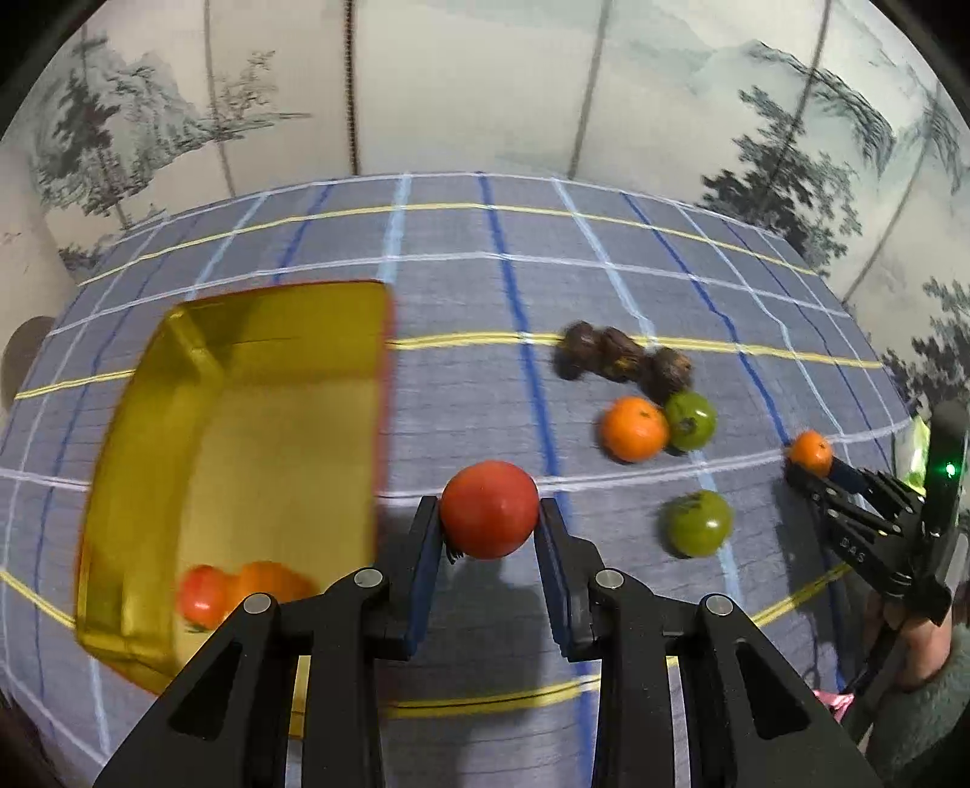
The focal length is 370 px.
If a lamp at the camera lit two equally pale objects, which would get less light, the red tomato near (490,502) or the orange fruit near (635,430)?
The orange fruit
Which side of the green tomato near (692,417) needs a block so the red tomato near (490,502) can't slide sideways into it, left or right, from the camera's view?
Left
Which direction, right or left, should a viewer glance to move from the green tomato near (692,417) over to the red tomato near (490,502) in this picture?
Left
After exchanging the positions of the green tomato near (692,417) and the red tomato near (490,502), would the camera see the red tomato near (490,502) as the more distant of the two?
Yes
